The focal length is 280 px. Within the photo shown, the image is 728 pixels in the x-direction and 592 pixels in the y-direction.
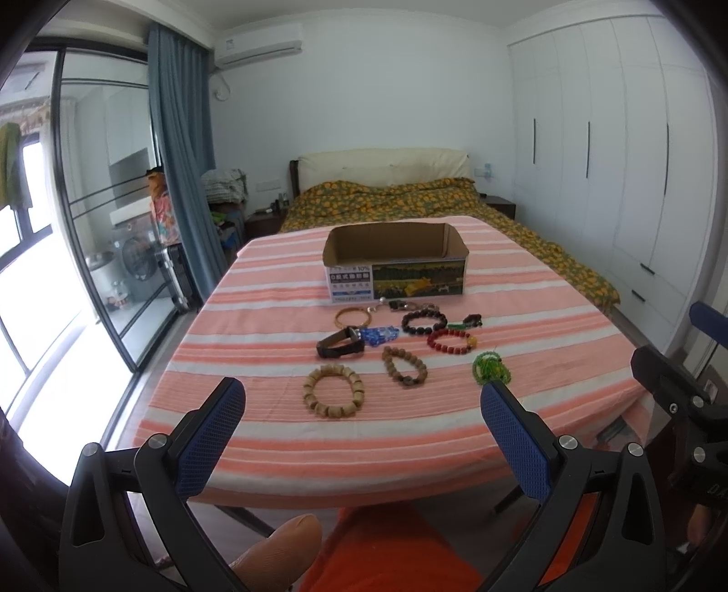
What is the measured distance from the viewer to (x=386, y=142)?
2401 millimetres

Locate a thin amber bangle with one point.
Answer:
(353, 314)

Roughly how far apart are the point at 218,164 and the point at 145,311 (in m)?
1.62

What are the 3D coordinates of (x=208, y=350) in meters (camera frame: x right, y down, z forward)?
(-0.278, 0.089, 0.451)

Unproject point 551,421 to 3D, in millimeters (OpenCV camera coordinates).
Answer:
(246, 154, 279)

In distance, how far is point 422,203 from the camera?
2239mm

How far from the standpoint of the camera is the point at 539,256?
52.60 inches

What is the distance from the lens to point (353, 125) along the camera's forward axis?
7.520ft

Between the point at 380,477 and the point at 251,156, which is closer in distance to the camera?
the point at 380,477

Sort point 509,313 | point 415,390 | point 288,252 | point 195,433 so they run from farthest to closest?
1. point 288,252
2. point 509,313
3. point 415,390
4. point 195,433

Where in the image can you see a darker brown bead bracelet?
(404, 372)

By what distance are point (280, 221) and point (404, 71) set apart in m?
1.95

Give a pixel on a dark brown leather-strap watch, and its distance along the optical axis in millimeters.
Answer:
(341,346), 415 millimeters

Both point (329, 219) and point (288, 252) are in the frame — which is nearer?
point (288, 252)

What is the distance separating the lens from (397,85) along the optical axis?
2.10m

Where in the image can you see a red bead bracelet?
(452, 342)

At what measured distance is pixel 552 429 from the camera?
26.8cm

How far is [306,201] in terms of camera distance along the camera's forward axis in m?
2.28

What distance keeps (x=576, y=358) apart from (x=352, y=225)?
568 millimetres

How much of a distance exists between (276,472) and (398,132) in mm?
2815

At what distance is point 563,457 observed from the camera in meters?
0.06

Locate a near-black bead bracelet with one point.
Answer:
(424, 321)

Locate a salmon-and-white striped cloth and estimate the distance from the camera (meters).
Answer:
[273,292], 0.619 meters
